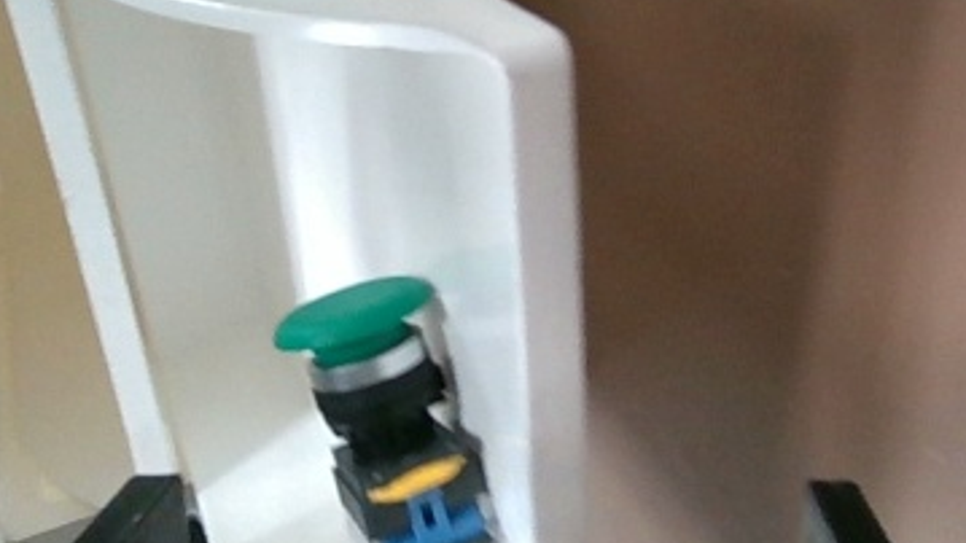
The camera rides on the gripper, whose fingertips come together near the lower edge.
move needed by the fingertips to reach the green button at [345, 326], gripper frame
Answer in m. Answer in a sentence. Using the gripper's own axes, the move from the fingertips to the green button at [345, 326] is 0.040m left, 0.013m up and 0.080m forward.
